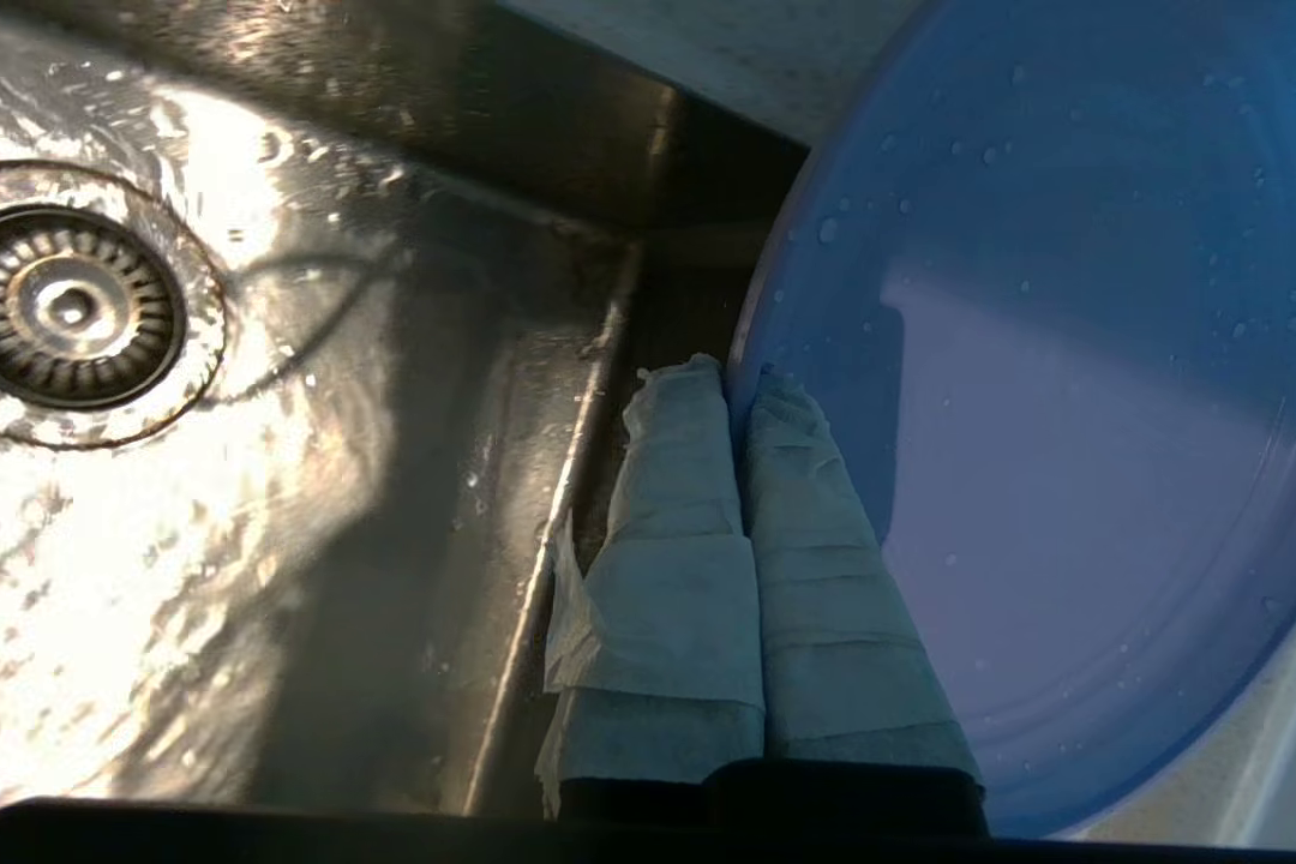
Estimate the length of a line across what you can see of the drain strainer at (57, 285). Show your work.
Real size ≈ 11.7 cm
Edges: (22, 438), (85, 170)
Apparent size = sqrt((85 - 22)^2 + (438 - 170)^2) = 275 px
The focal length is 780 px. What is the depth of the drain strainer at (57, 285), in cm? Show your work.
Depth = focal length * real size / apparent size = 780 * 11.7 / 275 = 33.2 cm
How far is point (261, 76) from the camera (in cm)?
31.9
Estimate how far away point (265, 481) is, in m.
0.375
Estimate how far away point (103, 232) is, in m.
0.330
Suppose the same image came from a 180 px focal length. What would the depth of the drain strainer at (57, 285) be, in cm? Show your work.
Depth = focal length * real size / apparent size = 180 * 11.7 / 275 = 7.7 cm
